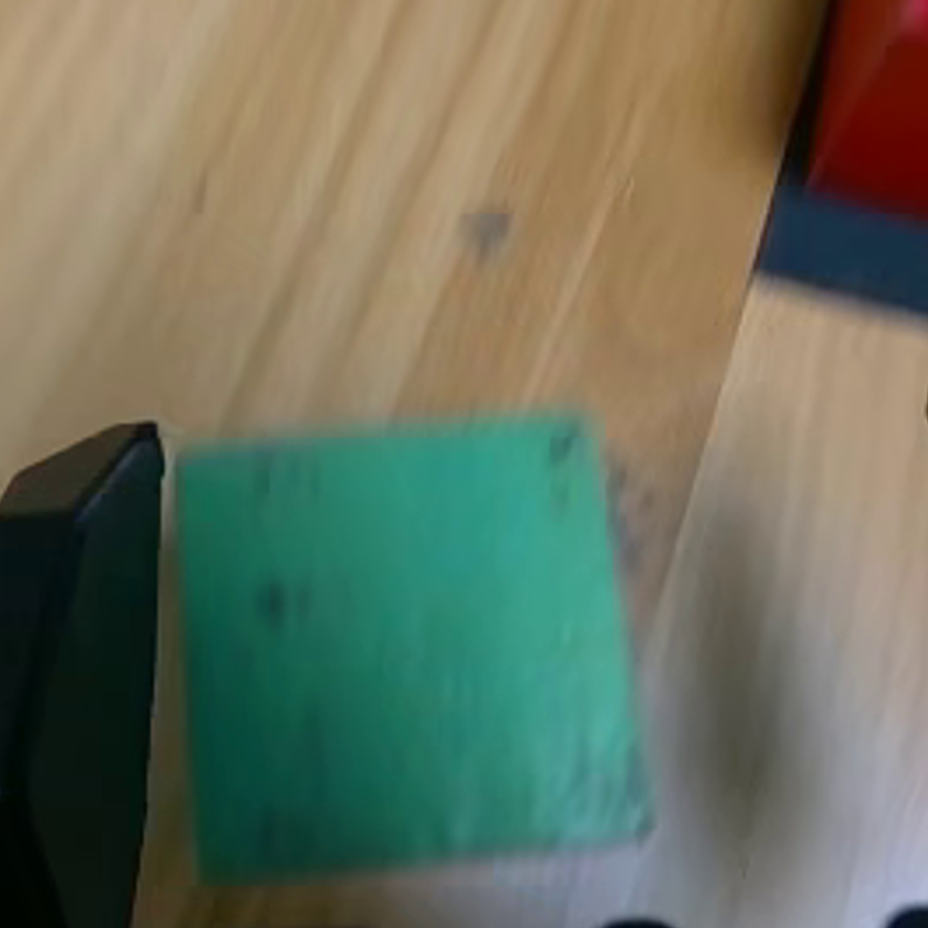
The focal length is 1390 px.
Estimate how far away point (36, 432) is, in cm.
17.3
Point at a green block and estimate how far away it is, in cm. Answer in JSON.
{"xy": [400, 607], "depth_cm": 12.4}
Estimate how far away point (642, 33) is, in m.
0.20
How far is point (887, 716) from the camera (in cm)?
16.1
